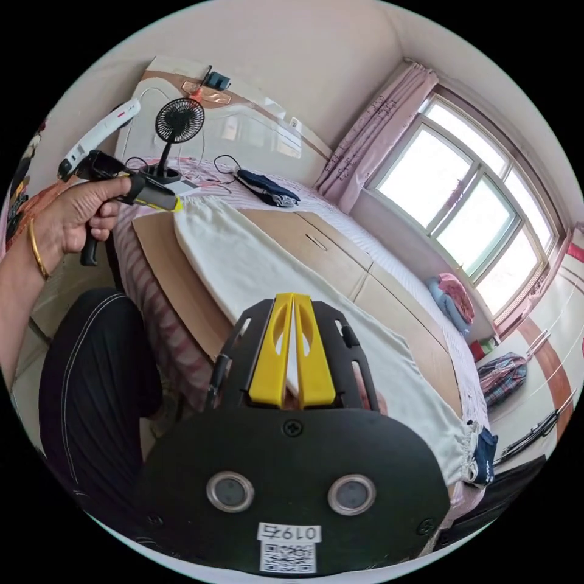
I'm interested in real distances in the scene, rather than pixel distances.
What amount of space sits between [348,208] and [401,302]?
2214mm

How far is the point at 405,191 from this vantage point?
230.9 centimetres

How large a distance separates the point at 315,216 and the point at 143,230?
1.266 metres

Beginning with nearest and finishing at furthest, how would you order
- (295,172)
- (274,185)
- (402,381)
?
(402,381), (274,185), (295,172)

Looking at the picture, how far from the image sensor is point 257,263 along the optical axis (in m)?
0.512

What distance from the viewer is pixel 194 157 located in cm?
92.0

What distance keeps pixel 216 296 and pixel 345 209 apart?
2.906 meters

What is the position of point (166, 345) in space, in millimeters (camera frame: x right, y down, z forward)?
(-269, 102, 305)

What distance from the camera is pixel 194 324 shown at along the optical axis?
0.314 metres

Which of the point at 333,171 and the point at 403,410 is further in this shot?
the point at 333,171

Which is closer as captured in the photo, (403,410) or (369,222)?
(403,410)

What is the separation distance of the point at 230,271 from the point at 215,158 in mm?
1361

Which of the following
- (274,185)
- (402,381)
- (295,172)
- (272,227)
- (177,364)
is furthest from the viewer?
(295,172)

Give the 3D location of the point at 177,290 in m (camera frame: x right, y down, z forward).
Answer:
(-0.256, -0.017, 0.340)

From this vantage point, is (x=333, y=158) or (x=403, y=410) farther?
(x=333, y=158)

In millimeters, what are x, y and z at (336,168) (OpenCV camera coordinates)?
(774, -2160, 2337)

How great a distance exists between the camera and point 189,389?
0.294 metres

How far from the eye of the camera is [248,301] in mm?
384

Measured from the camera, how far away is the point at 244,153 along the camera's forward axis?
4.106 ft

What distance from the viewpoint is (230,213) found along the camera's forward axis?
0.609 metres

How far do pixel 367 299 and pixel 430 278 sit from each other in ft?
8.487

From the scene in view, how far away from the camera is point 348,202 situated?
8.288 feet

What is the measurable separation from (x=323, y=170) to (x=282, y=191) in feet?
6.619
